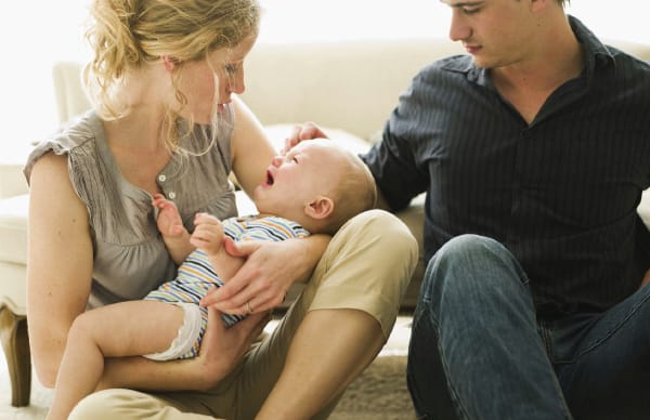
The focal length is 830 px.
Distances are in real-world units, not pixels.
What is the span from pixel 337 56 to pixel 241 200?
31.8 inches

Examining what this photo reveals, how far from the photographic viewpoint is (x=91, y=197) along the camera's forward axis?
1375 mm

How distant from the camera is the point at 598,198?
1630mm

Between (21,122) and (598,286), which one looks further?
(21,122)

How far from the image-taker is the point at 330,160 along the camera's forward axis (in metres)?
1.56

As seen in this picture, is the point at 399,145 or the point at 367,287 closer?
the point at 367,287

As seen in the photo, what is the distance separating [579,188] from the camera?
1630 millimetres

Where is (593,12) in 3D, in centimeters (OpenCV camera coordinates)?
(105, -77, 325)

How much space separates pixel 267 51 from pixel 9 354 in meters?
1.27

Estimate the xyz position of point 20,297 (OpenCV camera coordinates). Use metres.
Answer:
(-0.73, 0.21, 2.00)

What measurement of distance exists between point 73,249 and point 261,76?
1.49 meters

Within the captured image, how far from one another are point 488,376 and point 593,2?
245 centimetres

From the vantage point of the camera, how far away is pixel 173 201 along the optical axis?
4.91ft

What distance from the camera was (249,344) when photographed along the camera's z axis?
57.4 inches

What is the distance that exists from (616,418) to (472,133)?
2.01ft

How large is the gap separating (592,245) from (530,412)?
22.5 inches

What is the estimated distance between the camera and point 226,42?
1.36 metres

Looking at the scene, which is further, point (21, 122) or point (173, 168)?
point (21, 122)

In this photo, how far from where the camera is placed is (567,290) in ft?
5.29

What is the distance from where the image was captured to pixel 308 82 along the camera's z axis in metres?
2.75

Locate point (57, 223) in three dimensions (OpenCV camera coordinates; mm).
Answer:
(-435, 22, 1352)

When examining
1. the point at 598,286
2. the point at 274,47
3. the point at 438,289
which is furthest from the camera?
the point at 274,47

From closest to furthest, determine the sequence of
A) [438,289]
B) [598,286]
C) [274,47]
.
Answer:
[438,289] → [598,286] → [274,47]
